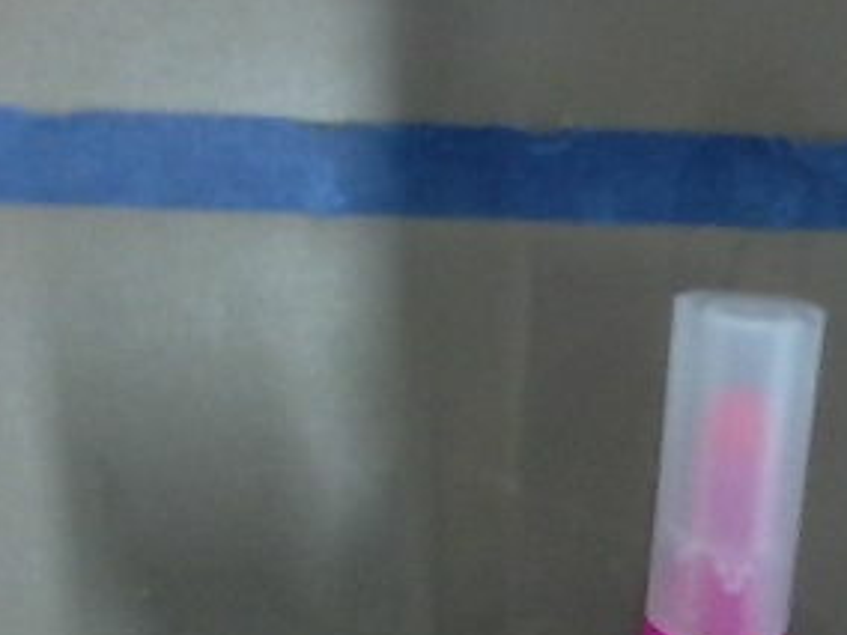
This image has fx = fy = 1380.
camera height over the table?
The camera is at 14.7cm.
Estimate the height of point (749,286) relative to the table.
Its height is 0.0cm.
